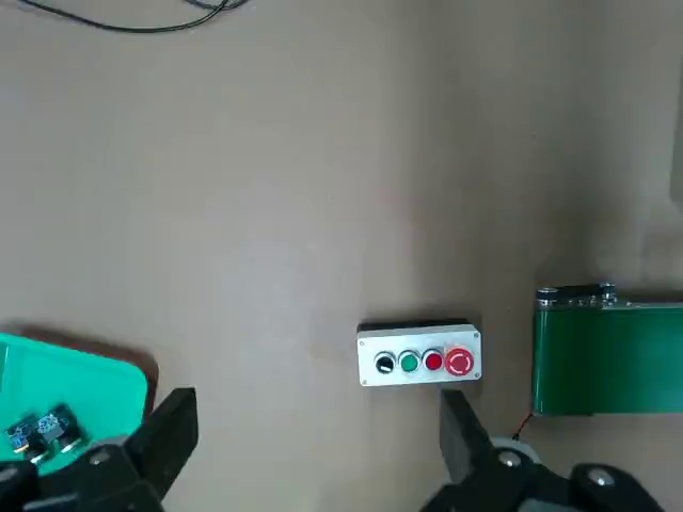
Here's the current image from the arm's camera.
Please tell me how long the control box at (423, 354) is. Answer: Roughly 6.7 inches
Tell me how wide the control box at (423, 354) is. Answer: Roughly 3.0 inches
